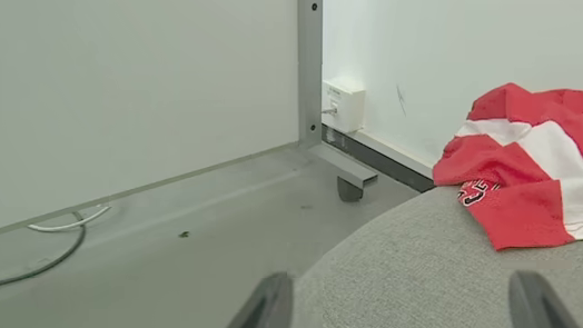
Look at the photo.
Taking depth into account, what's the distance between the point at (388,116) and the point at (453,236) in cm? Tell me briefly.
About 72.4 cm, straight-line.
From the point at (180,61), how far is the point at (411,265) in cm? Answer in a sentence.
The distance is about 62.2 cm.
the point at (411,265) further than 70 cm from cam
Write 1 for yes and 0 for no.
0
